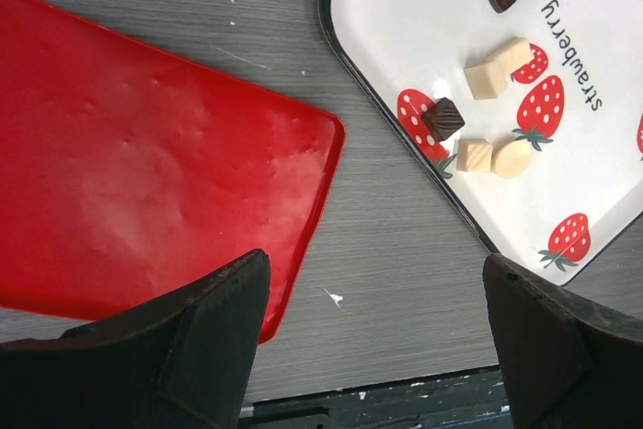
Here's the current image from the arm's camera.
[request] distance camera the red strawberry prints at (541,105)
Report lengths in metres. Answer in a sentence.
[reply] The camera sees the red strawberry prints at (541,105) at a depth of 0.347 m.
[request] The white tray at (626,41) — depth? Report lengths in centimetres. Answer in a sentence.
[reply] From where the picture was taken, the white tray at (626,41) is about 35.1 cm away.
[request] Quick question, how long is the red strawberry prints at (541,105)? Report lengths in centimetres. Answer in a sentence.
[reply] Based on the photo, the length of the red strawberry prints at (541,105) is estimated at 5.9 cm.
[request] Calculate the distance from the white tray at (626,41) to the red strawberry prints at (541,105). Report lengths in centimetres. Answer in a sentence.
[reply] The distance separating the white tray at (626,41) and the red strawberry prints at (541,105) is roughly 9.8 cm.
